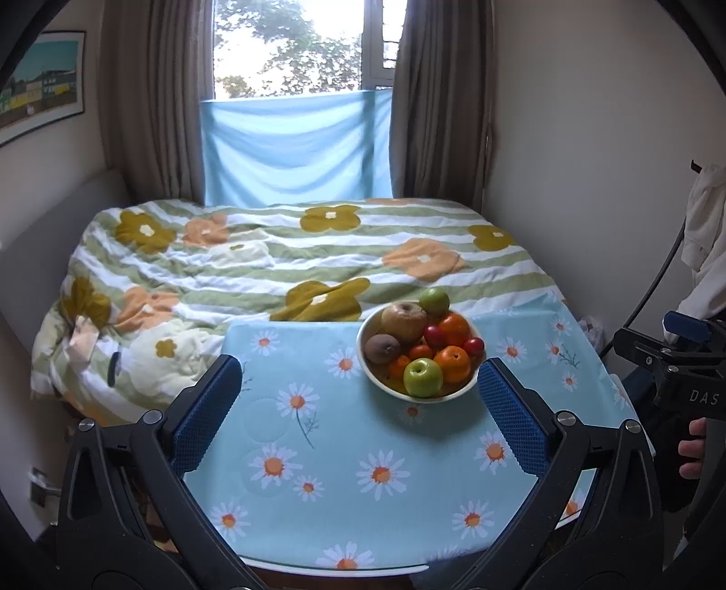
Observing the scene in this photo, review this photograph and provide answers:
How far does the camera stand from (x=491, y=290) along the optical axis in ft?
2.74

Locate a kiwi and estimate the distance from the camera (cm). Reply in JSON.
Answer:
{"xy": [382, 348], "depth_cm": 37.8}

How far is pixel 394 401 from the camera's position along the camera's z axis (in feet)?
1.20

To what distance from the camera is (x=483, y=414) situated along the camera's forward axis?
33.9 cm

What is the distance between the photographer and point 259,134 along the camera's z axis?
1.36 meters

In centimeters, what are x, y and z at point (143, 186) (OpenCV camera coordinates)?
(-124.8, -51.9, 117.3)

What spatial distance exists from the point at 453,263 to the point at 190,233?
44.93 inches

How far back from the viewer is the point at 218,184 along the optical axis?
147.4 centimetres

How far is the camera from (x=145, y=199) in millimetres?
1217

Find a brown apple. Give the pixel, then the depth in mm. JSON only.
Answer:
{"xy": [403, 321], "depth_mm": 405}

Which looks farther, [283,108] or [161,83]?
[283,108]

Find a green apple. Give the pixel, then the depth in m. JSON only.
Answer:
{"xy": [423, 376], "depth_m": 0.332}

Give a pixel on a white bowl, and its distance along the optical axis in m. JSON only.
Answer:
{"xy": [370, 370], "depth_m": 0.378}

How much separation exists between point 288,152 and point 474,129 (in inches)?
42.25

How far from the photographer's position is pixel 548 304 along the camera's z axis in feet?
1.71

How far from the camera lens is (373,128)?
1463 mm

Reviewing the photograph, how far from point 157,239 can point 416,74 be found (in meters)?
1.50

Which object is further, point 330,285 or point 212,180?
point 212,180

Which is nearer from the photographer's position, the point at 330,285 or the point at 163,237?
the point at 330,285

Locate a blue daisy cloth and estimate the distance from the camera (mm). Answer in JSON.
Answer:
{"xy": [344, 459], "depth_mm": 295}

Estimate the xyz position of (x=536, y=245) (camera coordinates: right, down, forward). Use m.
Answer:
(0.817, -0.148, 1.115)

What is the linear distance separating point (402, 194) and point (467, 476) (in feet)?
5.02

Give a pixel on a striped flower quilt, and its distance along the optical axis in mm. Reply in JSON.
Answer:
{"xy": [272, 263], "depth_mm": 966}
